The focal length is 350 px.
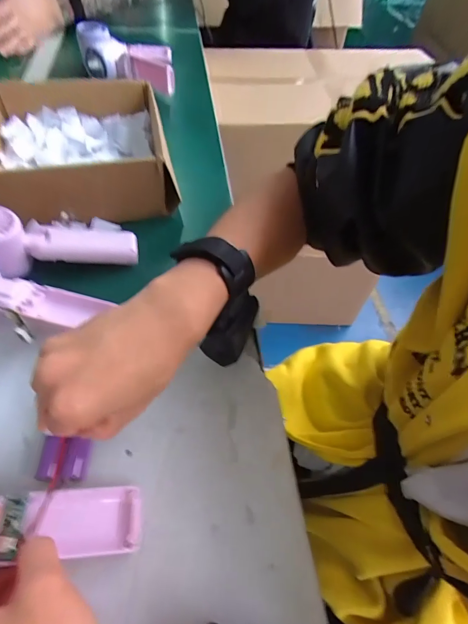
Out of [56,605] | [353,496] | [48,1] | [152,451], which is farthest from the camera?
[48,1]

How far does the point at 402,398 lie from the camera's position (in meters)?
0.304

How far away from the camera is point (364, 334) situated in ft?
4.214

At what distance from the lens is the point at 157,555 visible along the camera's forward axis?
21.5 cm

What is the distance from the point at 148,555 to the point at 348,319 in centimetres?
116.6

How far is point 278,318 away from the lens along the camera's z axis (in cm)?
125.3

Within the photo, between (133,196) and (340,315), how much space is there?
3.220 feet

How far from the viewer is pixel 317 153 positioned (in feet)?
0.962

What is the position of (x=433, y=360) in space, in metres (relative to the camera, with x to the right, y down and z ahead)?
(0.157, 0.042, 0.274)

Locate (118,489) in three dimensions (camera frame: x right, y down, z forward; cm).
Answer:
(-8.5, 13.3, 23.5)

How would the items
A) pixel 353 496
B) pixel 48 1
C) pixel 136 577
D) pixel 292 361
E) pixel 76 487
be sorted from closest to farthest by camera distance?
pixel 136 577, pixel 76 487, pixel 353 496, pixel 292 361, pixel 48 1

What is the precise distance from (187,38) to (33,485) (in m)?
1.003

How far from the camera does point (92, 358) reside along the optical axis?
0.196m

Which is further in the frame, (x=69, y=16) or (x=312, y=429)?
(x=69, y=16)

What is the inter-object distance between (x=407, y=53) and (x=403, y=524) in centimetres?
122.9

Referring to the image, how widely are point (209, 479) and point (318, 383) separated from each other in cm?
21.8

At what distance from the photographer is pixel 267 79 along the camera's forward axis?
928mm

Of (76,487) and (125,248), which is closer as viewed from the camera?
(76,487)

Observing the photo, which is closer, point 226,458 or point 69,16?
point 226,458

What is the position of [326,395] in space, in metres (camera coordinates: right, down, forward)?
(0.112, 0.108, 0.412)

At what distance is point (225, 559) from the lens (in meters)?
0.222

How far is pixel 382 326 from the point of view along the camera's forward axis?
127.1cm

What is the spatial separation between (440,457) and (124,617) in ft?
0.844
